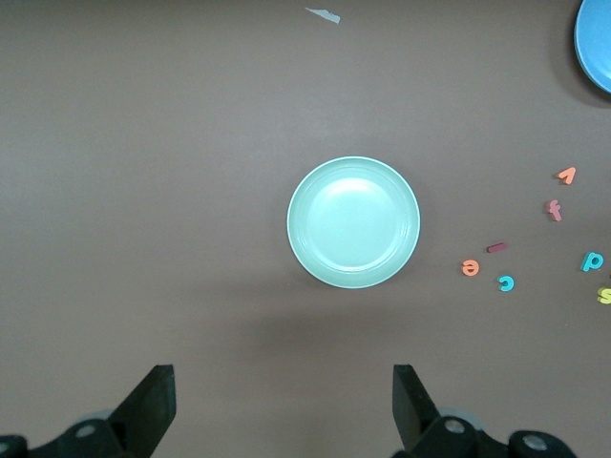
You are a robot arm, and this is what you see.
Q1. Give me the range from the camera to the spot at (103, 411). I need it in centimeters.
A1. 61.5cm.

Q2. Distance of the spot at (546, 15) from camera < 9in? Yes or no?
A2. No.

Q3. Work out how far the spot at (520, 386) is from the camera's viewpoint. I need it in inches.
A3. 23.5in.

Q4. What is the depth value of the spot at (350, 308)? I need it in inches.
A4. 23.2in.

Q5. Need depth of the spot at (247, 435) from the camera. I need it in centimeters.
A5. 61.6cm.

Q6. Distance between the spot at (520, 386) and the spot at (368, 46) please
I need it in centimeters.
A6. 58.9cm.

